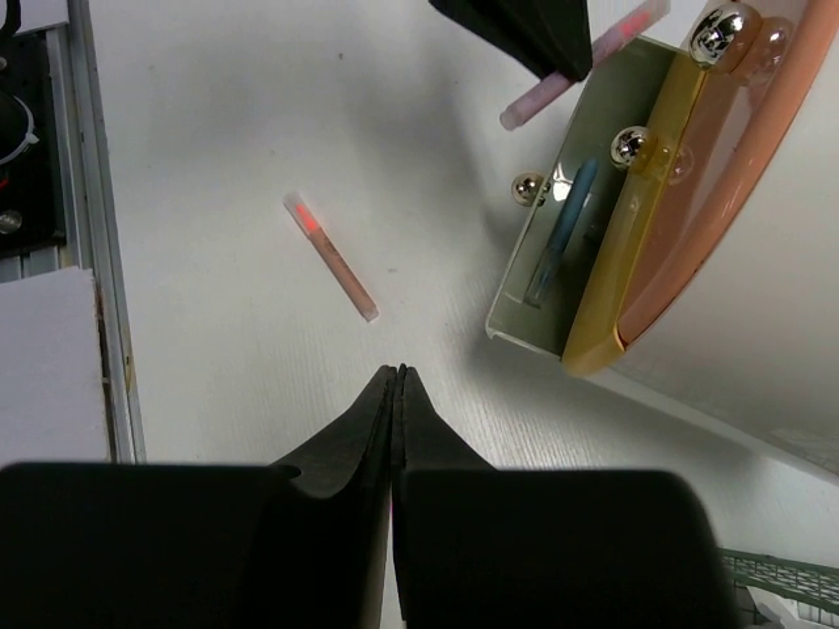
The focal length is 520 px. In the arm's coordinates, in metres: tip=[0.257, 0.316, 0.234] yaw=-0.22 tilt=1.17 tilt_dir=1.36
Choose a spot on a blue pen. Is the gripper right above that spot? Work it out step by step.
Blue pen: at (569, 215)
Where the gripper would land: (417, 433)
Gap right in the picture ≈ 0.103 m
Gap up in the picture ≈ 0.139 m
Picture right, in the arm's axes = (cos(yaw), sin(yaw)) = (cos(-0.22), sin(-0.22)) = (0.976, -0.218)
Picture up, in the arm's axes = (-sin(yaw), cos(yaw)) = (0.218, 0.976)
Move = gap right × picture right + gap up × picture up = 0.103 × (0.976, -0.218) + 0.139 × (0.218, 0.976) = (0.131, 0.113) m
Target = tip + move = (0.257, 0.316) + (0.131, 0.113) = (0.388, 0.429) m
Distance to move = √(0.131² + 0.113²) = 0.173 m
Lined up (within 0.02 m)? 0.173 ≥ 0.02, so no
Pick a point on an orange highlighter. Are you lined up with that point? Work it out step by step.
Orange highlighter: at (292, 202)
Where the gripper would land: (417, 433)
Gap right in the picture ≈ -0.098 m
Gap up in the picture ≈ 0.176 m
Picture right, in the arm's axes = (cos(yaw), sin(yaw)) = (cos(-0.22), sin(-0.22)) = (0.976, -0.218)
Picture up, in the arm's axes = (-sin(yaw), cos(yaw)) = (0.218, 0.976)
Move = gap right × picture right + gap up × picture up = -0.098 × (0.976, -0.218) + 0.176 × (0.218, 0.976) = (-0.057, 0.193) m
Target = tip + move = (0.257, 0.316) + (-0.057, 0.193) = (0.200, 0.509) m
Distance to move = √((-0.057)² + 0.193²) = 0.201 m
Lined up (within 0.02 m)? 0.201 ≥ 0.02, so no
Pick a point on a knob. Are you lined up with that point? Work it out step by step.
Knob: at (627, 144)
Where the gripper would land: (417, 433)
Gap right in the picture ≈ 0.107 m
Gap up in the picture ≈ 0.130 m
Picture right, in the arm's axes = (cos(yaw), sin(yaw)) = (cos(-0.22), sin(-0.22)) = (0.976, -0.218)
Picture up, in the arm's axes = (-sin(yaw), cos(yaw)) = (0.218, 0.976)
Move = gap right × picture right + gap up × picture up = 0.107 × (0.976, -0.218) + 0.130 × (0.218, 0.976) = (0.133, 0.104) m
Target = tip + move = (0.257, 0.316) + (0.133, 0.104) = (0.390, 0.420) m
Distance to move = √(0.133² + 0.104²) = 0.169 m
Lined up (within 0.02 m)? 0.169 ≥ 0.02, so no
